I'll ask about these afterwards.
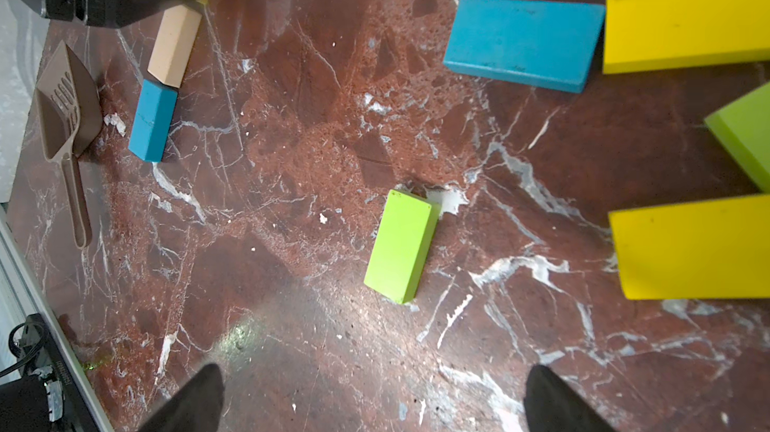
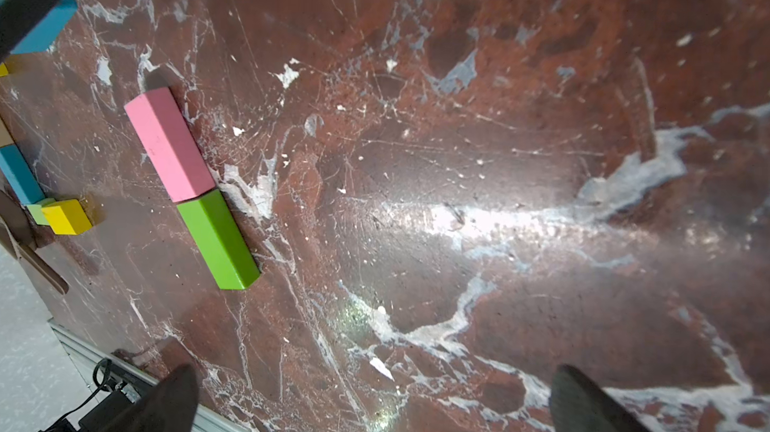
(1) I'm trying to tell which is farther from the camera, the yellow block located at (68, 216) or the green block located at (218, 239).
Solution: yellow block
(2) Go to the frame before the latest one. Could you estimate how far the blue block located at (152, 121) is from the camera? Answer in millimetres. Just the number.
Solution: 292
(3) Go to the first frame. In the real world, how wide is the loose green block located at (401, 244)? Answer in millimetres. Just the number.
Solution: 26
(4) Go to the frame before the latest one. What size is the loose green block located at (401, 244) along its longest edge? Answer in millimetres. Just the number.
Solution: 50
